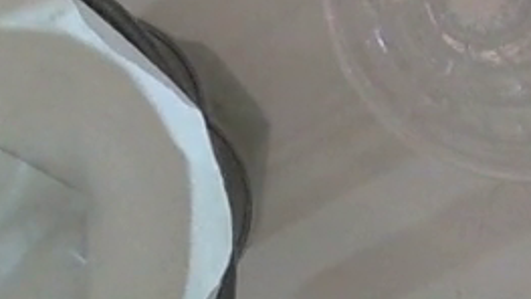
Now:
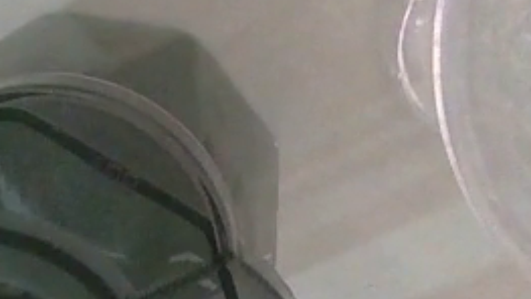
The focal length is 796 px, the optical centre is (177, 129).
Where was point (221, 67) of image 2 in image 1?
[227, 68]
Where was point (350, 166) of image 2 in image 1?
[325, 137]
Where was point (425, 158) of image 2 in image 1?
[380, 128]
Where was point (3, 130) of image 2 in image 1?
moved
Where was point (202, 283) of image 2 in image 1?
moved
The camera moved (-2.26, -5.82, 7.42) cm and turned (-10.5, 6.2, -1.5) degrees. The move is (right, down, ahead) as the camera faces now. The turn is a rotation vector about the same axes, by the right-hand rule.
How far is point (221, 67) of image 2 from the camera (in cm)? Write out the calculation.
Same point in image 1: (227, 68)
Lens distortion: small
Without the rotation = (227, 68) rotated by (10.5, -6.2, 1.5) degrees = (144, -82)
Disparity in y = -82 - 67 = -149 px
Pixels from centre = -82 - 129 = -211 px
Depth = (focal length * move down - pixels from centre * move ahead) / disparity = (796 * (-5.82) - (-211) * 7.42) / (-149) = (-4632.72 - (-1565.62)) / (-149) = -3067.1 / (-149) = 20.6 cm
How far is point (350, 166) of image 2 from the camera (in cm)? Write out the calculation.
Same point in image 1: (325, 137)
Lens distortion: small
Without the rotation = (325, 137) rotated by (10.5, -6.2, 1.5) degrees = (240, -7)
Disparity in y = -7 - 166 = -173 px
Pixels from centre = -7 - 129 = -136 px
Depth = (focal length * move down - pixels from centre * move ahead) / disparity = (796 * (-5.82) - (-136) * 7.42) / (-173) = (-4632.72 - (-1009.12)) / (-173) = -3623.6 / (-173) = 20.9 cm
